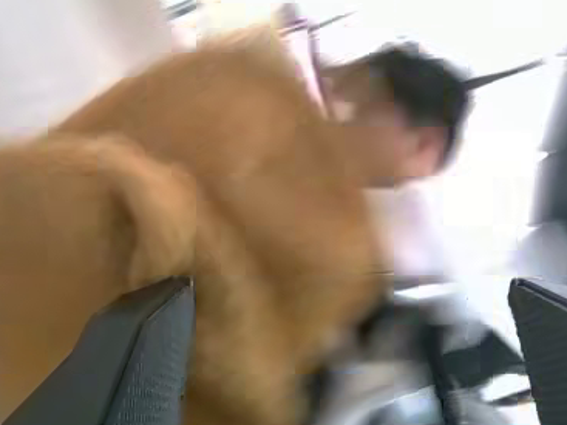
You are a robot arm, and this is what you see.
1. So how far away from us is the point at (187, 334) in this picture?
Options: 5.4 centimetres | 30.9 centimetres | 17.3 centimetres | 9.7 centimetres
9.7 centimetres
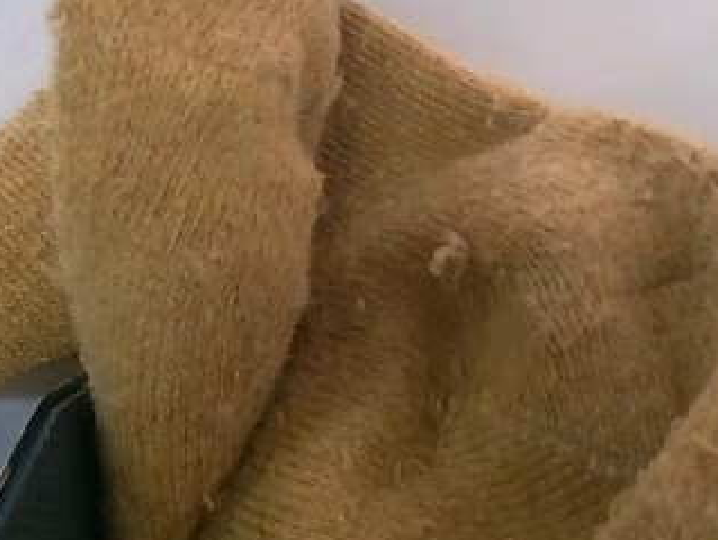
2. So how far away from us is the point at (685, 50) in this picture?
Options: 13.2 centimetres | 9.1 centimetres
13.2 centimetres
